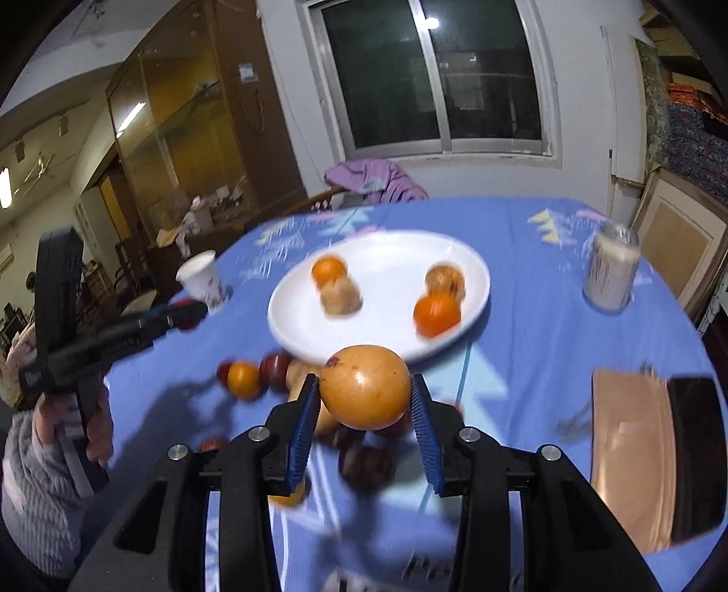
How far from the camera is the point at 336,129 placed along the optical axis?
128.4 cm

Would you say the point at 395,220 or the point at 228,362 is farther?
the point at 395,220

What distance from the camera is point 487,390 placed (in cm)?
21.5

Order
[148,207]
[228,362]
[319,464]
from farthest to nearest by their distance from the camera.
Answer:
[148,207] → [228,362] → [319,464]

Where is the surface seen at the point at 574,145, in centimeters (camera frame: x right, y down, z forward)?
(97.4, -77.1, 86.1)

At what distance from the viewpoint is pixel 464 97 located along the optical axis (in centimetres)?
101.5

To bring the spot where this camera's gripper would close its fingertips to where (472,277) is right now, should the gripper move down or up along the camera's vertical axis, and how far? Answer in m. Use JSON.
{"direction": "up", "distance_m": 0.075}

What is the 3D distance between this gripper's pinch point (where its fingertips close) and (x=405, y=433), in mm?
98

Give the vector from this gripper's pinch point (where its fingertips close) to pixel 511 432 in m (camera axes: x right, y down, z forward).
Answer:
(0.109, 0.056, 0.049)

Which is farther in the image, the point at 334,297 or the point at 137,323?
the point at 334,297

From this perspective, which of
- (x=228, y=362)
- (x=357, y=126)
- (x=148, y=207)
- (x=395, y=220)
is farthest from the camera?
(x=148, y=207)

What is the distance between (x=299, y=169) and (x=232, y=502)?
163.6 cm

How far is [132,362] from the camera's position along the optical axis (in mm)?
345

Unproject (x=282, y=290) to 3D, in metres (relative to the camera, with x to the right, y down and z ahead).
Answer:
(-0.107, -0.026, 0.349)

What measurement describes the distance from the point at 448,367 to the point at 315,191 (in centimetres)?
148.6

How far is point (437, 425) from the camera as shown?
81 mm

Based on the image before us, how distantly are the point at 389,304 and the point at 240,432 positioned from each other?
0.21 meters

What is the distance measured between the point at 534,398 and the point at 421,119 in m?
1.46

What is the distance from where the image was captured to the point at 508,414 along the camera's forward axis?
0.629 ft

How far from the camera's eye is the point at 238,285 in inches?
18.47

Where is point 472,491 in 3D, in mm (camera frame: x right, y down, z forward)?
(25, 42, 52)

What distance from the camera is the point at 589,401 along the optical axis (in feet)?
0.56

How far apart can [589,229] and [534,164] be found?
3.092 ft

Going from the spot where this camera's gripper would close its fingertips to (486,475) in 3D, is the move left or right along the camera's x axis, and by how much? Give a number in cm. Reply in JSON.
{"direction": "right", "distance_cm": 2.9}

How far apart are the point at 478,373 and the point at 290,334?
7.53 inches

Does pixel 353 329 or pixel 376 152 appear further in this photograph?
pixel 376 152

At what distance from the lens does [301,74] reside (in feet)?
3.39
